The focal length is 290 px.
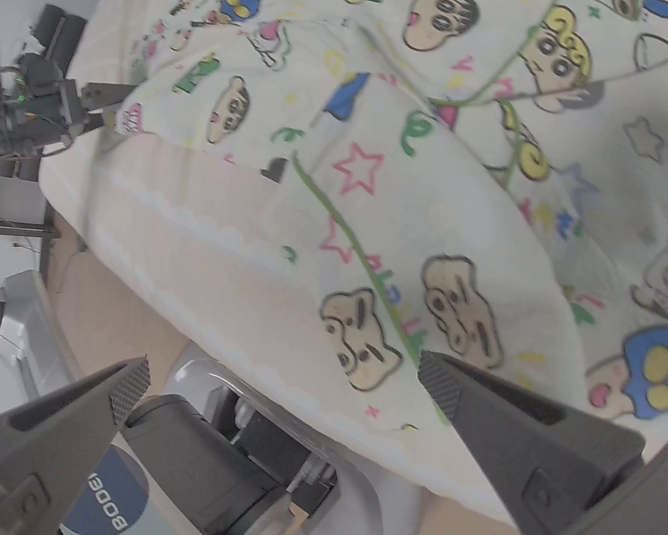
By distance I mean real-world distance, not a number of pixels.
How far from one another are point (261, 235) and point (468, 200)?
0.390ft

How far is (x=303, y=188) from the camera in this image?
0.494ft

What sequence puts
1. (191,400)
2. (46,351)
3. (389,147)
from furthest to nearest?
(191,400)
(46,351)
(389,147)

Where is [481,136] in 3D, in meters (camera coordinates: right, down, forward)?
(0.069, -0.055, 0.116)

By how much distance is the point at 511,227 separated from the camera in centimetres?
9.6

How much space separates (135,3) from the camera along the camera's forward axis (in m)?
0.277

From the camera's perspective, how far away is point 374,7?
13.6 cm

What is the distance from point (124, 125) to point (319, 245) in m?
0.236

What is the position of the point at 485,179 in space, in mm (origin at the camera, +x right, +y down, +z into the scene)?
(57, -30, 100)

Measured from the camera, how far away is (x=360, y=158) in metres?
0.132

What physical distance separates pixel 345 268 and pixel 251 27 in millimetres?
190

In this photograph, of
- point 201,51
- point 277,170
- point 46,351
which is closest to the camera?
point 277,170

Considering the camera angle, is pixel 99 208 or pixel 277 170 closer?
pixel 277 170

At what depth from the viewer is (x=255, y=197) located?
0.571ft

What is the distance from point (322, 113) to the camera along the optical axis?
5.48 inches

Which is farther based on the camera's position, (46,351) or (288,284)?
(46,351)

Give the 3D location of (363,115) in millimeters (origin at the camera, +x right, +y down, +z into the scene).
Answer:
(16, -73, 129)

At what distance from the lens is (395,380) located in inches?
5.81

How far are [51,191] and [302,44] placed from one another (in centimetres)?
64.6

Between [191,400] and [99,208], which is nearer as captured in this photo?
[99,208]

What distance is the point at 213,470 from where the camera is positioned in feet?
0.796

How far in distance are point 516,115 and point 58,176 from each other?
0.692m

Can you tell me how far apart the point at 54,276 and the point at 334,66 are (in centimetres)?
241.0
